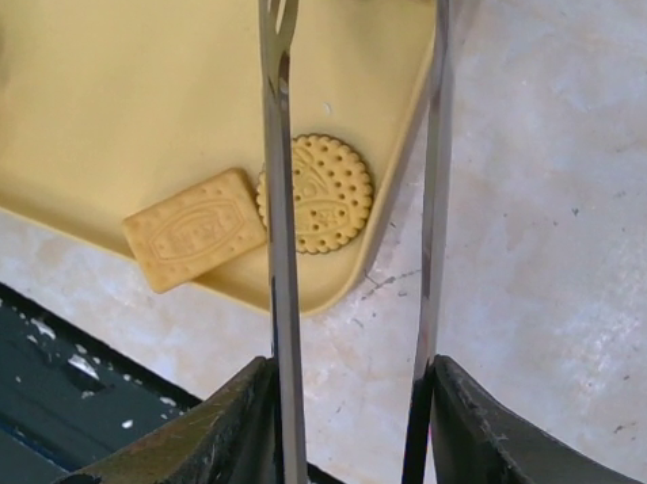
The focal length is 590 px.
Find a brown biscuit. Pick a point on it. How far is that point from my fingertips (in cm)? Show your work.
Where the fingertips would meet: at (353, 366), depth: about 14.9 cm
Brown biscuit: at (198, 227), depth: about 25.0 cm
Ahead = object depth - fingertip depth = 25.0 - 14.9 = 10.1 cm
Right of the fingertips: about -6.9 cm
Down from the fingertips: about -4.5 cm
Distance = sqrt(ahead^2 + right^2 + down^2) = sqrt(10.1^2 + (-6.9)^2 + (-4.5)^2) = 13.0 cm
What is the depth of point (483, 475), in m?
0.09
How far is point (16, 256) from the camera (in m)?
0.29
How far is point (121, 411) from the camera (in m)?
0.29
